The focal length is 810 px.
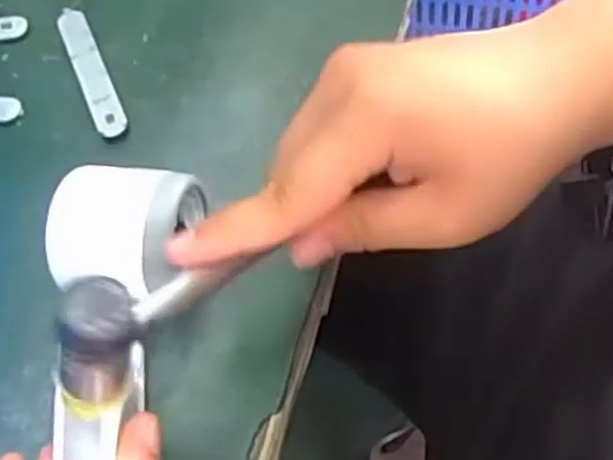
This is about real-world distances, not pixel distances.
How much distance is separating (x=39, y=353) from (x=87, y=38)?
177 millimetres

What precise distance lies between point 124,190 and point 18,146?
0.10 m

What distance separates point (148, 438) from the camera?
0.30 meters

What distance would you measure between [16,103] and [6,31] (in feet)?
0.17

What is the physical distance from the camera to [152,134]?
41.4 cm

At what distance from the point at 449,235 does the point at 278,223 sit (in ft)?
0.22

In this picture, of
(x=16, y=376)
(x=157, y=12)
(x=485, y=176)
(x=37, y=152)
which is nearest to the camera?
(x=485, y=176)

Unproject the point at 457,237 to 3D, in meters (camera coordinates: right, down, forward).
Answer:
(0.058, 0.003, 0.312)

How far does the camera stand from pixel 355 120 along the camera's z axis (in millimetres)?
287

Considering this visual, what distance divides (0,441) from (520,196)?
23.7 centimetres

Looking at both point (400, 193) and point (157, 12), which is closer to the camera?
point (400, 193)

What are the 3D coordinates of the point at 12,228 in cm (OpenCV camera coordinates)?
(-14.1, 0.0, 39.8)

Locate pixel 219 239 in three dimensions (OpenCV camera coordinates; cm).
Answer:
(-3.1, 0.4, 29.2)

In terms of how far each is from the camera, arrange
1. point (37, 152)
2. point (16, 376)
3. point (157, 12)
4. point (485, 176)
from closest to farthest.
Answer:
point (485, 176) < point (16, 376) < point (37, 152) < point (157, 12)

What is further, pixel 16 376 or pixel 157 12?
pixel 157 12

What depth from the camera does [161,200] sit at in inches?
13.47

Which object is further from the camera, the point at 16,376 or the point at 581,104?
the point at 16,376

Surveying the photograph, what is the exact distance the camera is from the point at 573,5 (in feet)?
1.08

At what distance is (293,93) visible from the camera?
1.384 ft

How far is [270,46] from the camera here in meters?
0.44

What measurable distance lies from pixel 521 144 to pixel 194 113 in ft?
0.60

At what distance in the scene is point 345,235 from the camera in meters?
0.32

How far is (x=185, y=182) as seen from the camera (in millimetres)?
347
